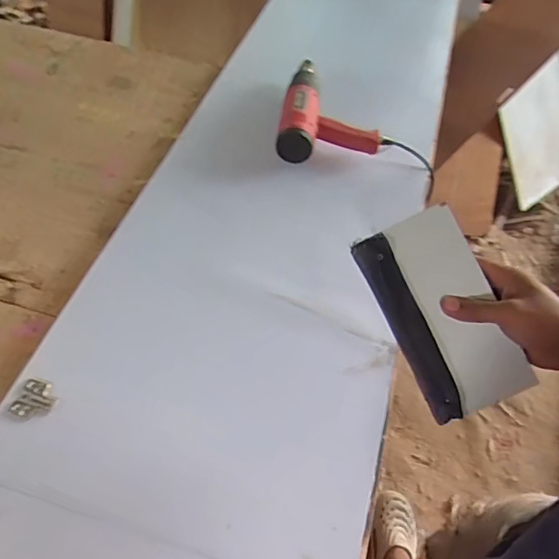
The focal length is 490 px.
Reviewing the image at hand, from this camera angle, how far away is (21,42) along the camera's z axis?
3.979ft

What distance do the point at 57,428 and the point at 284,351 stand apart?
0.302 metres

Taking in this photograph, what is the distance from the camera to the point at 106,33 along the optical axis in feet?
7.965

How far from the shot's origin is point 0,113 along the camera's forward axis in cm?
102.0

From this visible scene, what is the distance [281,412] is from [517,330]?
0.312 meters

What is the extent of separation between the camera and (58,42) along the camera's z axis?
118.5 centimetres

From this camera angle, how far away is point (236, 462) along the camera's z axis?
0.609m

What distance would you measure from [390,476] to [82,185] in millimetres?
1186

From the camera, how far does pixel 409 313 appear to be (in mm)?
523

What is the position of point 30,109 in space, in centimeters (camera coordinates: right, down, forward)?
(-52.5, -35.8, 102.7)

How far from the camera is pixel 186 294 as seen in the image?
71.3 cm

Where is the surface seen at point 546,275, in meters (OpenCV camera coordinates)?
(1.085, -0.016, 1.980)

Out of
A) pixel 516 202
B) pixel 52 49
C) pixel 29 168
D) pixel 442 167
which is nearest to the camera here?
pixel 29 168

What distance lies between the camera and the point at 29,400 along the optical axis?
61.5 cm

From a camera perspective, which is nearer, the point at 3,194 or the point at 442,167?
the point at 3,194

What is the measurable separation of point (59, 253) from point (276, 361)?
1.333 ft

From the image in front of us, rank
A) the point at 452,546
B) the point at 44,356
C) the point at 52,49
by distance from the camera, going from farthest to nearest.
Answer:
the point at 52,49, the point at 452,546, the point at 44,356

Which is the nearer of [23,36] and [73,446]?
[73,446]

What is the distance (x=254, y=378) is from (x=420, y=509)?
101.5 cm

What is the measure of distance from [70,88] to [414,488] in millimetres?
1418

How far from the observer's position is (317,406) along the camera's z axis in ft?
2.116

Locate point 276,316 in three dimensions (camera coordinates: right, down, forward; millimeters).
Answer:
(-4, 54, 709)

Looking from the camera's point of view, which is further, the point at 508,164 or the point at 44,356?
the point at 508,164
